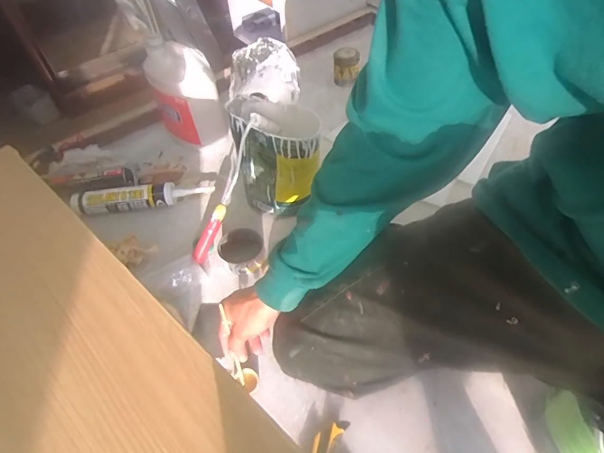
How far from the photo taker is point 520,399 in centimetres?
59.5

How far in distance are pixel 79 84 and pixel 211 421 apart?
2040mm

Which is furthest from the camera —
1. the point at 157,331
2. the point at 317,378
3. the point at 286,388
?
the point at 286,388

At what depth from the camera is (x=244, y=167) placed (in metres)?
0.807

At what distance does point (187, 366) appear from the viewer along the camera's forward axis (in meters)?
0.286

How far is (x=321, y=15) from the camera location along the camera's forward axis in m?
1.322

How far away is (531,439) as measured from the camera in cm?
56.3

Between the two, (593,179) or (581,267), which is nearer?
(593,179)

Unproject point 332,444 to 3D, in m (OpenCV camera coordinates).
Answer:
(0.044, 0.307, 0.561)

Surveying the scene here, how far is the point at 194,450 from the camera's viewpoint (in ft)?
0.822

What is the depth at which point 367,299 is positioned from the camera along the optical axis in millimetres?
487

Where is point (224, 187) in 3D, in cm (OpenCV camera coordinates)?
(-17.6, -8.8, 90.7)

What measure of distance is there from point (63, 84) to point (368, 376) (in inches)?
74.41

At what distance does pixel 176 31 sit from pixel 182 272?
4.731ft

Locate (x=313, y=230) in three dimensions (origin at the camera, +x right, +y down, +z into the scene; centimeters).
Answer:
(1.4, 0.5, 45.7)

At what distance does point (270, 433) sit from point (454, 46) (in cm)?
29.7

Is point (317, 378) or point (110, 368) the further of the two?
point (317, 378)

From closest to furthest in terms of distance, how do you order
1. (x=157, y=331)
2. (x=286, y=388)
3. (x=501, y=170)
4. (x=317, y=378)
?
(x=157, y=331)
(x=501, y=170)
(x=317, y=378)
(x=286, y=388)

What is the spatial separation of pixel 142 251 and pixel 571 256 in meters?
0.705

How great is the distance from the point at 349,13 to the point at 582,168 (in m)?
1.273

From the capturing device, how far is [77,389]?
276 millimetres

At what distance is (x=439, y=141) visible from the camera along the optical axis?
39.6cm

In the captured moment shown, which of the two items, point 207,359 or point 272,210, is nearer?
point 207,359
